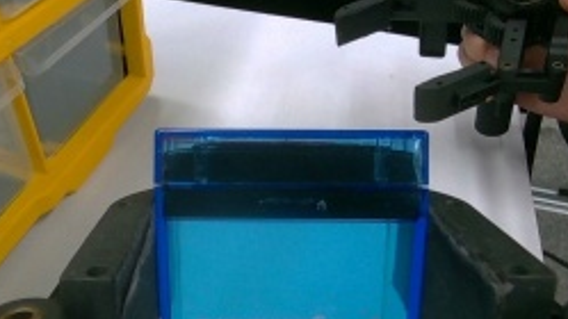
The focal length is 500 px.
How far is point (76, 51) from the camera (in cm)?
31.7
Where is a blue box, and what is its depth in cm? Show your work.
Location: (293, 210)
Opposite edges: (160, 283), (420, 283)
Apparent size = 420 - 160 = 260 px
Real size ≈ 4.3 cm
Distance = focal length * real size / apparent size = 500 * 4.3 / 260 = 8.3 cm
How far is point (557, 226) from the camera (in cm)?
121.9
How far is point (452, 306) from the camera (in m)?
0.077
